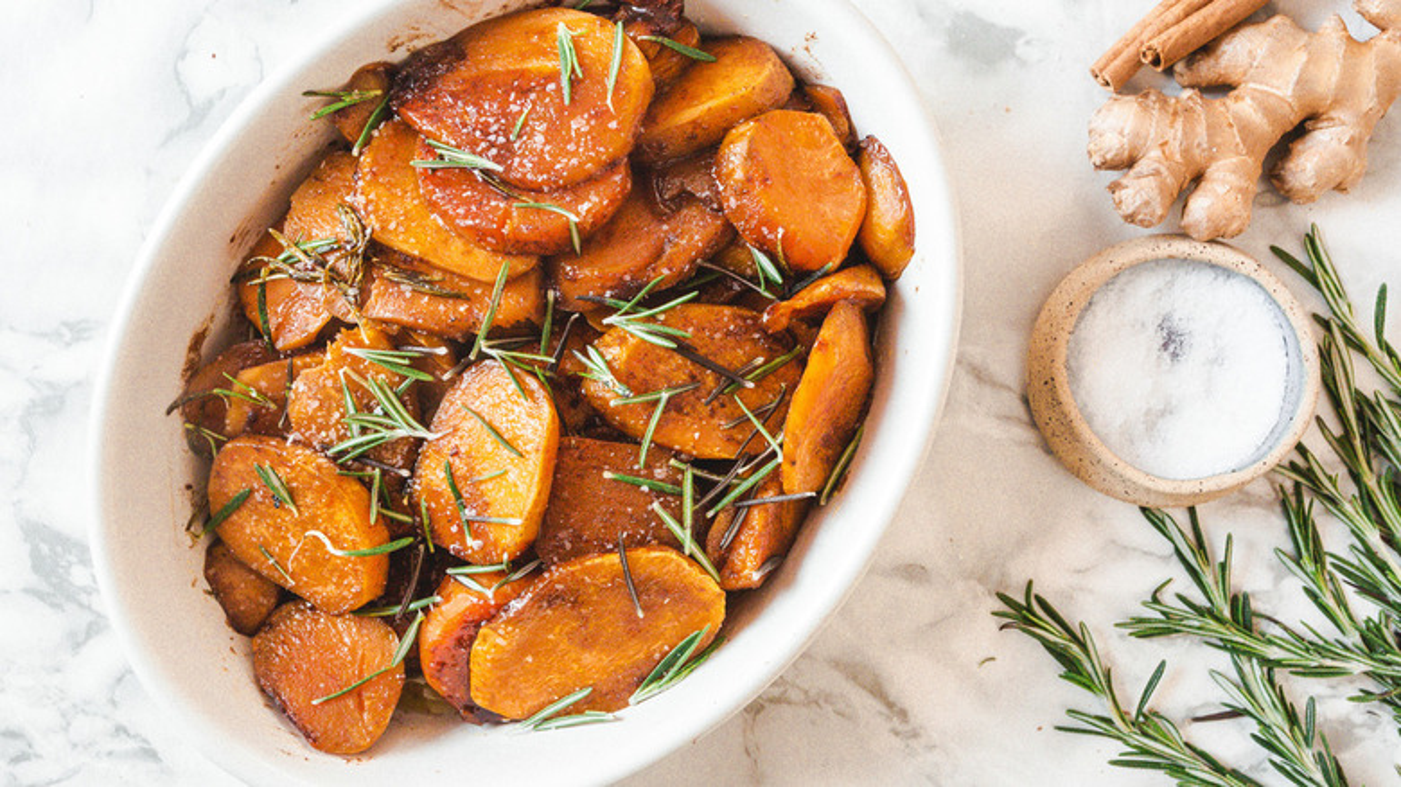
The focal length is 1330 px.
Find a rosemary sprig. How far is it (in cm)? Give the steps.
Position in the image: (383, 669)
Edges: (311, 703), (422, 624)
Apparent span = √((422 - 311)² + (703 - 624)²) = 136 px
Actual span ≈ 3.8 cm
Depth = focal length × actual span / apparent span = 1330 × 3.8 / 136 = 37.2 cm
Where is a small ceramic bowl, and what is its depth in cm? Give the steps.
Position in the image: (1074, 423)
Edges: (1028, 380), (1315, 372)
Apparent span = √((1315 - 1028)² + (380 - 372)²) = 287 px
Actual span ≈ 9.1 cm
Depth = focal length × actual span / apparent span = 1330 × 9.1 / 287 = 42.2 cm
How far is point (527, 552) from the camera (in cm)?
38.0
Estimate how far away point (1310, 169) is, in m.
0.43
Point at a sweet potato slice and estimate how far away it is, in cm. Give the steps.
Position in the image: (532, 88)
Edges: (396, 87), (647, 103)
Apparent span = √((647 - 396)² + (103 - 87)²) = 252 px
Actual span ≈ 6.9 cm
Depth = focal length × actual span / apparent span = 1330 × 6.9 / 252 = 36.4 cm
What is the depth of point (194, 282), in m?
0.38
